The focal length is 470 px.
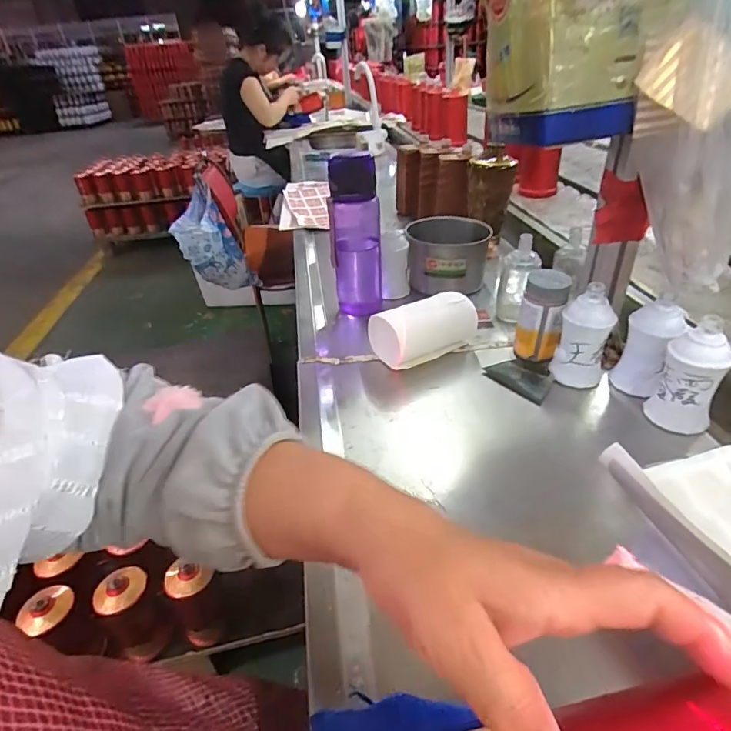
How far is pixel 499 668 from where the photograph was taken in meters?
0.166

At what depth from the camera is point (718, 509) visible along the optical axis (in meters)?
0.341

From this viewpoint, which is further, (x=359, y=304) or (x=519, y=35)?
(x=359, y=304)

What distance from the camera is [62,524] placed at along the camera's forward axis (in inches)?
9.93

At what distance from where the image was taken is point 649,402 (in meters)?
0.524

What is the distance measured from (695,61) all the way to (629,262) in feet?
0.735

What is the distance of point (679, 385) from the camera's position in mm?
469

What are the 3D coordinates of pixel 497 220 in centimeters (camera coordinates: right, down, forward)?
(26.5, -29.1, 93.6)

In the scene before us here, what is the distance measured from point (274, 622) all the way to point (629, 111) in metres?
0.979

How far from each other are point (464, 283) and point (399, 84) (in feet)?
7.487

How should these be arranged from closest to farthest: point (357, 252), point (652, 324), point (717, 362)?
point (717, 362)
point (652, 324)
point (357, 252)

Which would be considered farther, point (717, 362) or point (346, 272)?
point (346, 272)

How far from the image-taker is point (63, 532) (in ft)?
0.840

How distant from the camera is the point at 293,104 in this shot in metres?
2.523

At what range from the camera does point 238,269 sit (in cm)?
143.3

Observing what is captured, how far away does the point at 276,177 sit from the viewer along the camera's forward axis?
250.2 centimetres

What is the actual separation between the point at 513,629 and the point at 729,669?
7.4 centimetres

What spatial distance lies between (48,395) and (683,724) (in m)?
0.321

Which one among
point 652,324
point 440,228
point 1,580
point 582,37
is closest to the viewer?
point 1,580

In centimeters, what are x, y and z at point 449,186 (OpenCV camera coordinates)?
(17.9, -38.0, 98.8)

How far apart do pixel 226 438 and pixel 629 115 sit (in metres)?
0.437

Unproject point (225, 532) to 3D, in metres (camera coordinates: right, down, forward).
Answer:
(-0.075, 0.089, 0.250)

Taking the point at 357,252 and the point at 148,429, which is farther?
the point at 357,252
